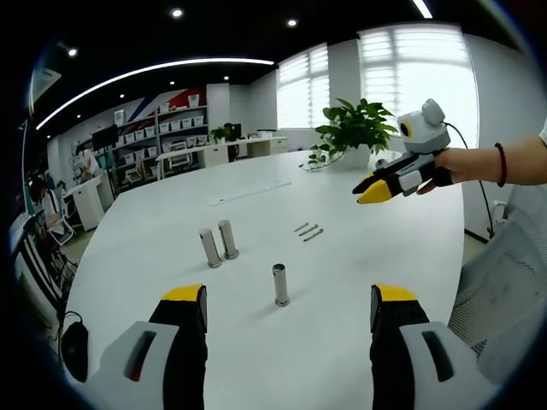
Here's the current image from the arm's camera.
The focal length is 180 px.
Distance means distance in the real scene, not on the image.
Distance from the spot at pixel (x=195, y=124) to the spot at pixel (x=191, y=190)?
approx. 4.72 metres
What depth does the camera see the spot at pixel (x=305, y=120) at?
approx. 3.42 metres
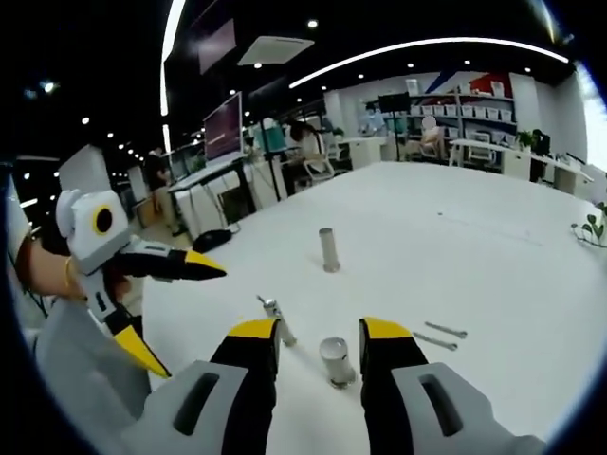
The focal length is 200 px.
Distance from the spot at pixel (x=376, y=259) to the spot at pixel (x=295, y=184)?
approx. 2.36 metres
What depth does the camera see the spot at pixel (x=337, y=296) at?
approx. 0.25 metres
